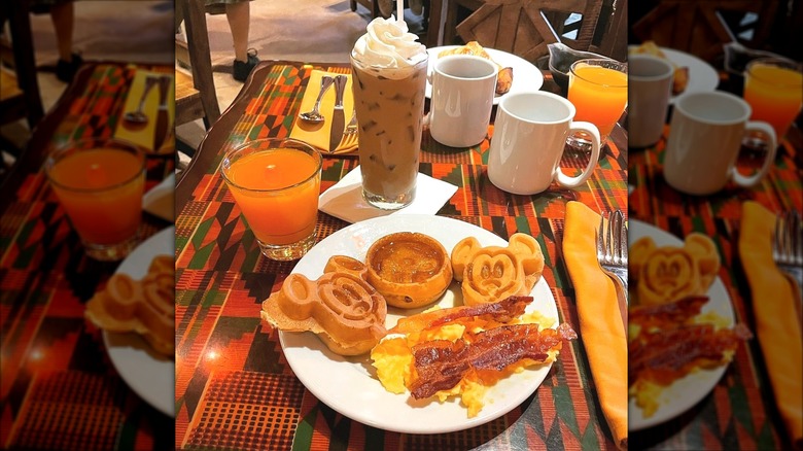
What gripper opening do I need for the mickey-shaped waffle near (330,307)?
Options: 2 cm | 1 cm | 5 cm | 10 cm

10 cm

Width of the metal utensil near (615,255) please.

3 cm

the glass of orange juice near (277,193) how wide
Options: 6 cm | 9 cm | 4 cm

9 cm

